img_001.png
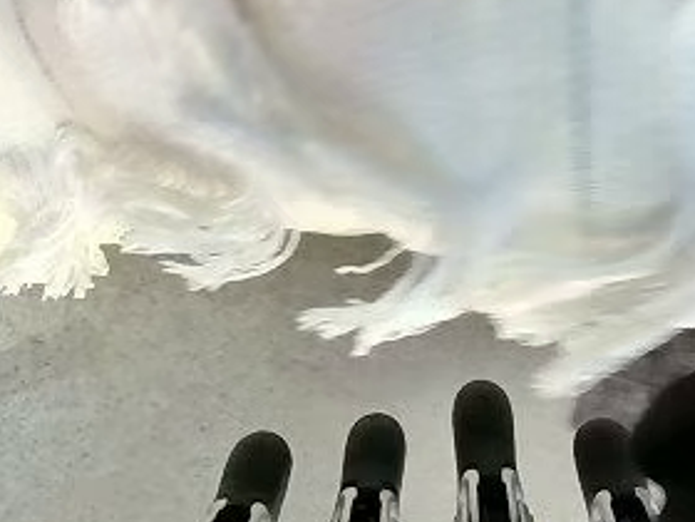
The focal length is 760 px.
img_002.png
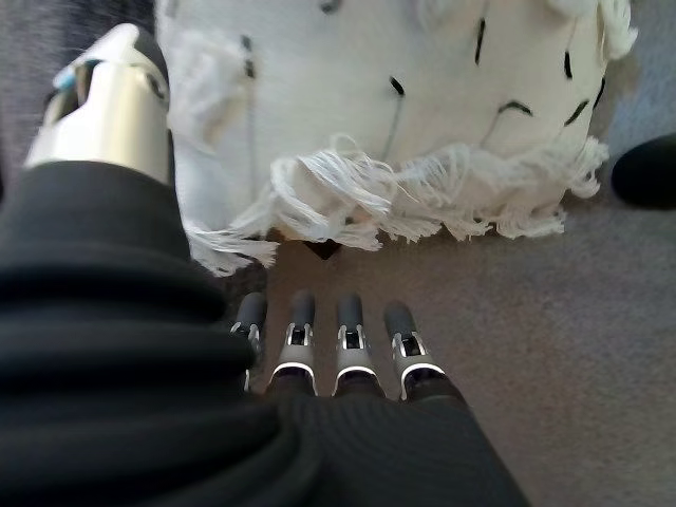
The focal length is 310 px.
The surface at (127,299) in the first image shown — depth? 0.301 m
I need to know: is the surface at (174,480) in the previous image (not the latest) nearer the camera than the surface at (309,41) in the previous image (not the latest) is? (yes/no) no
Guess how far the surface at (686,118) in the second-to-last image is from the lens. 0.135 m
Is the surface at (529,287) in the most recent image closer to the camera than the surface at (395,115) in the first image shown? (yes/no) no
